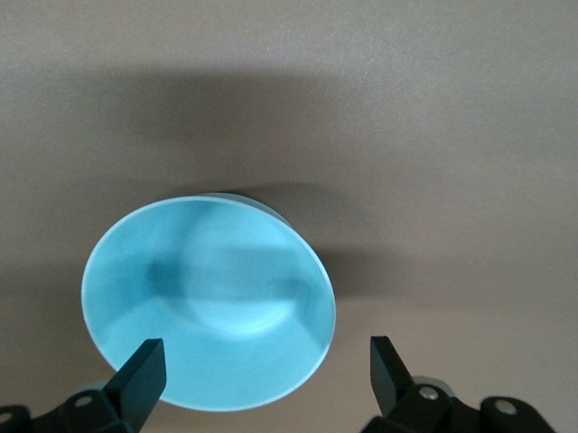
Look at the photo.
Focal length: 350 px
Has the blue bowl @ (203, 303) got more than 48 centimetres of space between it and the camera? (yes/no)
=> no
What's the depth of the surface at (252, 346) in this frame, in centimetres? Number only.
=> 20.9
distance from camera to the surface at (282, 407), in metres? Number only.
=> 0.242
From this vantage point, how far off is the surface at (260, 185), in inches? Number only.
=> 7.4
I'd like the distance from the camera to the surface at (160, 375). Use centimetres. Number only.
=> 14.5
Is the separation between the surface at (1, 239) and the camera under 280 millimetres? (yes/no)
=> yes
